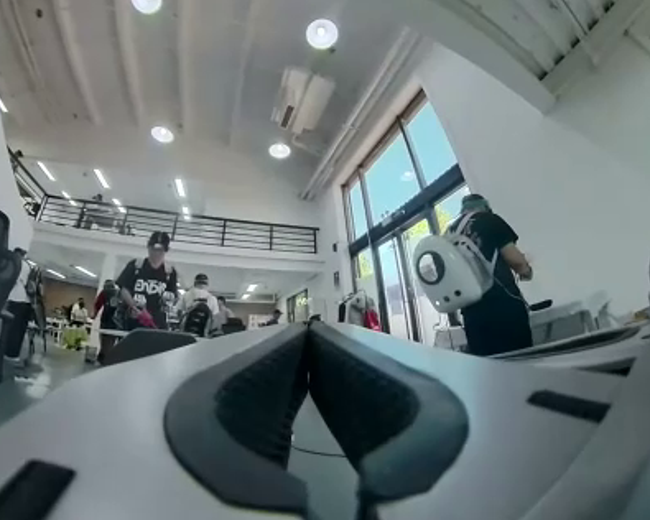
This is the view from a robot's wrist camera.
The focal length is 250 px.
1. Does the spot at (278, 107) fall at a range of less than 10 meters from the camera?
yes
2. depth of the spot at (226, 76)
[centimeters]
440.9 centimeters from the camera.
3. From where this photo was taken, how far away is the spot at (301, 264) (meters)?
The depth is 6.641 meters.
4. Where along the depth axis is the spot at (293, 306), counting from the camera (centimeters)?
It's 768.2 centimeters away.
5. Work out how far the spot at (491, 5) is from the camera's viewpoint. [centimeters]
It's roughly 99.5 centimeters from the lens.
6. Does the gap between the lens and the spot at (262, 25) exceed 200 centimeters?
yes
